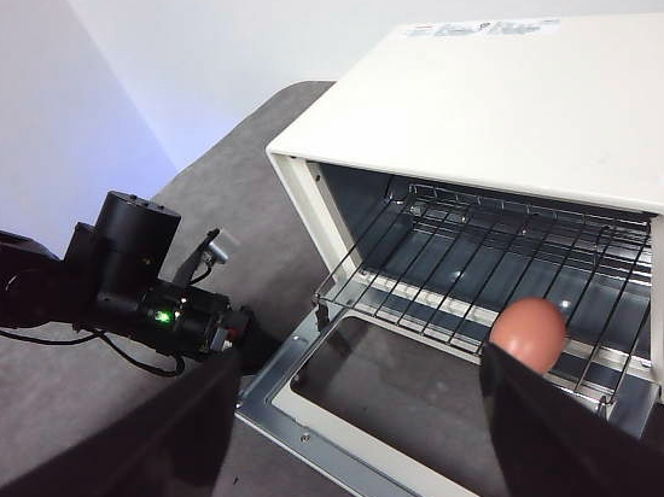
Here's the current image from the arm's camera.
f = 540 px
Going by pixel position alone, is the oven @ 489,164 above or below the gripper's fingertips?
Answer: above
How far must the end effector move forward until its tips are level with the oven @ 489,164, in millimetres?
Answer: 224 mm
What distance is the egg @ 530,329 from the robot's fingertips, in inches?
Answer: 10.9 in
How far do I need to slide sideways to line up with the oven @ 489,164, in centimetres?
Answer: 8.0 cm right
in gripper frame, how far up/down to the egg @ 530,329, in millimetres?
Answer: 125 mm down
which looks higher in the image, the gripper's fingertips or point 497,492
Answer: the gripper's fingertips
